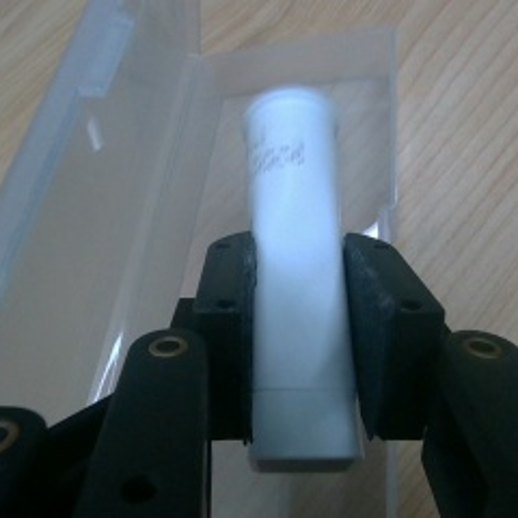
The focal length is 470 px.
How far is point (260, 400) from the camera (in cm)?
8.7
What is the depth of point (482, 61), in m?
0.16
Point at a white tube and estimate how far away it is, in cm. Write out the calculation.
Location: (294, 268)
Endpoints: (258, 277), (345, 277)
Span in the image = 345 - 258 = 87 px
Real span: about 1.8 cm
Distance = focal length * real span / span in the image = 470 * 1.8 / 87 = 9.7 cm
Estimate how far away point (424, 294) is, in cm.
7.7
